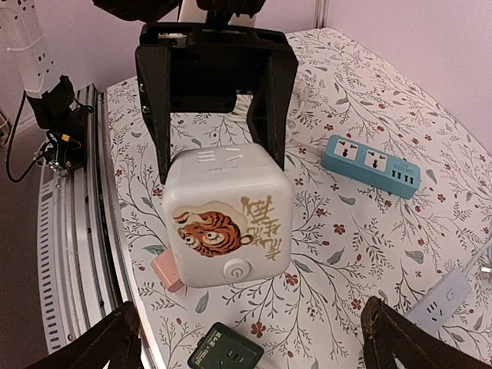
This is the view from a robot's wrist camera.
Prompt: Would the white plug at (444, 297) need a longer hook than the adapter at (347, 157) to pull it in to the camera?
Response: no

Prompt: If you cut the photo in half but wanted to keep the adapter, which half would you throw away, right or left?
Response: left

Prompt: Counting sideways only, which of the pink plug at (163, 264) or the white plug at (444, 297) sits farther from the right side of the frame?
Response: the pink plug

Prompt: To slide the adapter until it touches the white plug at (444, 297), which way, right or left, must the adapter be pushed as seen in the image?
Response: right

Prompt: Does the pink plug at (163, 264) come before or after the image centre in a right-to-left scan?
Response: after

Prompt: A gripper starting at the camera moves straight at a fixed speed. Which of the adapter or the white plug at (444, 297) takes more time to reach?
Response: the adapter

